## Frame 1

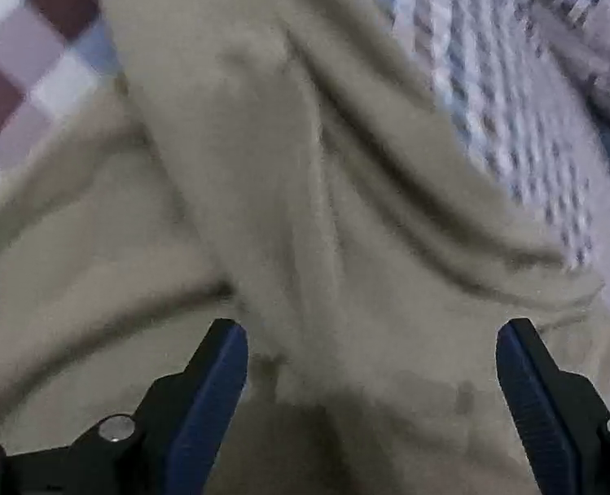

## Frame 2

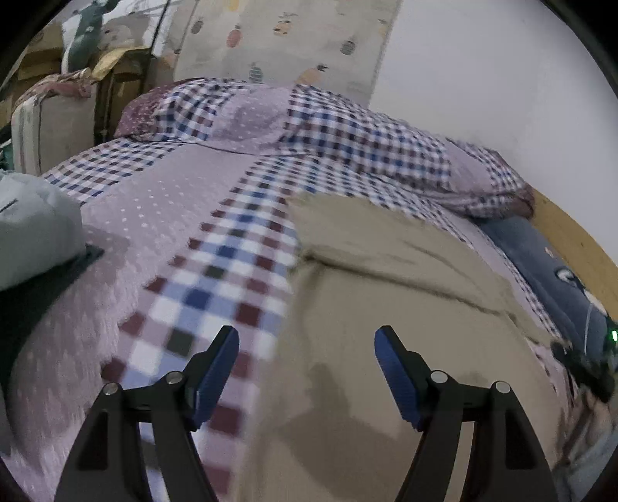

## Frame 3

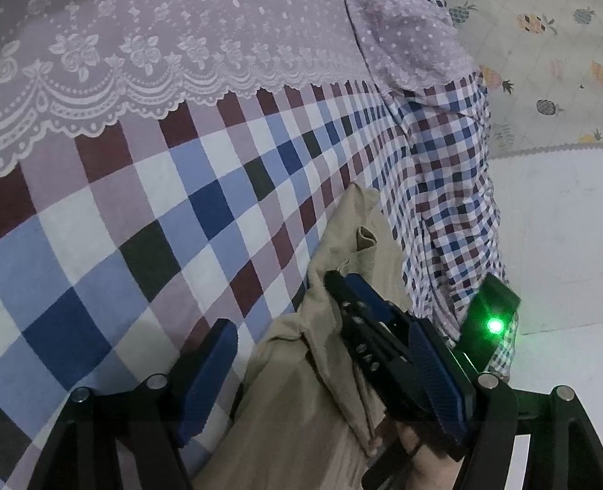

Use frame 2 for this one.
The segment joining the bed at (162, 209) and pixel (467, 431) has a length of 52 cm.
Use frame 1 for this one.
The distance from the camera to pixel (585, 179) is 68 cm.
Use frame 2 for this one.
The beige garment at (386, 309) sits 29 cm from the camera.
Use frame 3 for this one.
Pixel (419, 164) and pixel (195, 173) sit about 60 cm from each other.
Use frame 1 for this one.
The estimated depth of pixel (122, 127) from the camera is 15 cm.
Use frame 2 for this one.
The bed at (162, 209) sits 34 cm from the camera.
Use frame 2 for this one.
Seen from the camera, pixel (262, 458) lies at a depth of 12 cm.
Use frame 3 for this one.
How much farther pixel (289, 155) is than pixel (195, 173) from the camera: 8 cm.
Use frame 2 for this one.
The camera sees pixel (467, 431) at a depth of 17 cm.
